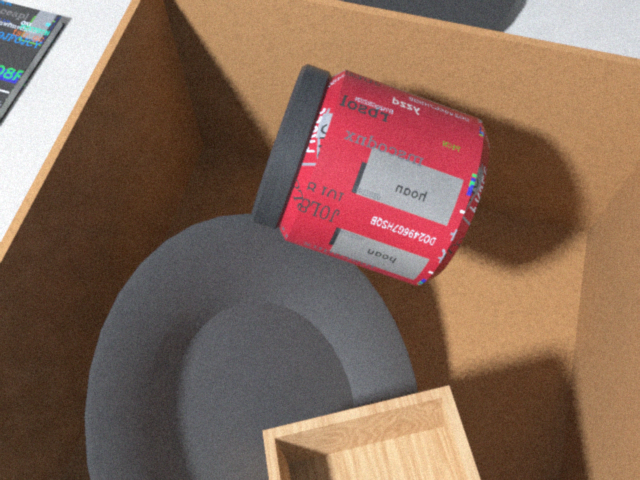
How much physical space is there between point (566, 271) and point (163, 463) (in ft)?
1.024

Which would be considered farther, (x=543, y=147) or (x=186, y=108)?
(x=186, y=108)

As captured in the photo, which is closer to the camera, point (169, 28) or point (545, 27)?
point (169, 28)

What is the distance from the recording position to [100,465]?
26.7 centimetres

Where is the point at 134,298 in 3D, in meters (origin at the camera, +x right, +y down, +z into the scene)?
(-0.079, 0.025, 0.297)

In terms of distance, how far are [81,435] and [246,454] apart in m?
0.160

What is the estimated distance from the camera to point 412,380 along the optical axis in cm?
40.2

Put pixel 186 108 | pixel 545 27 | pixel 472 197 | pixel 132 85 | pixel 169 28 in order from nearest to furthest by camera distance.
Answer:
1. pixel 472 197
2. pixel 132 85
3. pixel 169 28
4. pixel 186 108
5. pixel 545 27

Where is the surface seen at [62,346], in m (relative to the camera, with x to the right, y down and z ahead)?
(-0.141, 0.058, 0.381)

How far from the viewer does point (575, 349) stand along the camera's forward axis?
45.4 cm

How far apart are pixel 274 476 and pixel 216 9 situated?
0.843 ft

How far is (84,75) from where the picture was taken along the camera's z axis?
0.570 meters

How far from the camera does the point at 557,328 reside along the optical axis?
463 millimetres

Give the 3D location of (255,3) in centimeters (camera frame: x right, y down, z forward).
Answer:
(-3.6, -13.1, 38.5)

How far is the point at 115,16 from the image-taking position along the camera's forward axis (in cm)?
60.0

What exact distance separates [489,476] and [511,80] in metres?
0.234

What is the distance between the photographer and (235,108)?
0.478 metres

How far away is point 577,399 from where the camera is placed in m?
0.422

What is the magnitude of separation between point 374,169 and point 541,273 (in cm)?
22.7

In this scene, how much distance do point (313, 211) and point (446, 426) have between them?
115 millimetres

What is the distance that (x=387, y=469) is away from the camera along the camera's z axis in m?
0.321

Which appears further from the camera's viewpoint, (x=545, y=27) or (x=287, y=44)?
(x=545, y=27)

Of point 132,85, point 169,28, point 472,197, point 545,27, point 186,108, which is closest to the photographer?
point 472,197
